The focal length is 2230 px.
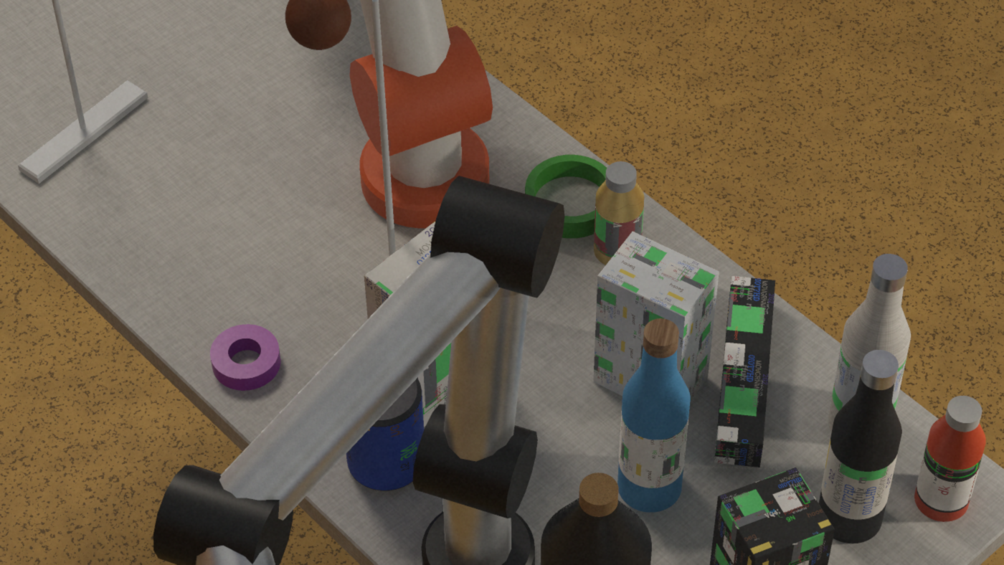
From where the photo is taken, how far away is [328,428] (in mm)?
1725

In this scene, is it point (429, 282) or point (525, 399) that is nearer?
point (429, 282)

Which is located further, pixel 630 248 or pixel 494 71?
pixel 494 71

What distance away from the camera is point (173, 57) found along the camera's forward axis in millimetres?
2447

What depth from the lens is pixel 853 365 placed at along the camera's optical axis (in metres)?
2.024

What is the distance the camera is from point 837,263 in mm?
3379

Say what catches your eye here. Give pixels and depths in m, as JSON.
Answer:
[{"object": "box", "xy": [745, 372], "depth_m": 2.118}]

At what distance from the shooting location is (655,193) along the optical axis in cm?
347.3

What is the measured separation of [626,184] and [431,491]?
16.92 inches

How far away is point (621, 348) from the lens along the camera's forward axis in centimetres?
209.3

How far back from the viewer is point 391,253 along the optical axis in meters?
2.087

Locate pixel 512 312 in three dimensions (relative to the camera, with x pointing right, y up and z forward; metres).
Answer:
(0.008, -0.024, 1.773)

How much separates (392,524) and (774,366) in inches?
16.06

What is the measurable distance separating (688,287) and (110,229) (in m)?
0.630

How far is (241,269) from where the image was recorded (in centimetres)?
225.4

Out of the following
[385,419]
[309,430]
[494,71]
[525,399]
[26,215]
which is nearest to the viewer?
[309,430]

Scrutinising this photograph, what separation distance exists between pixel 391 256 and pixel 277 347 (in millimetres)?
197

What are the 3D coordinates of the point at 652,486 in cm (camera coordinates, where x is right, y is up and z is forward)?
(13.7, -18.5, 203.1)
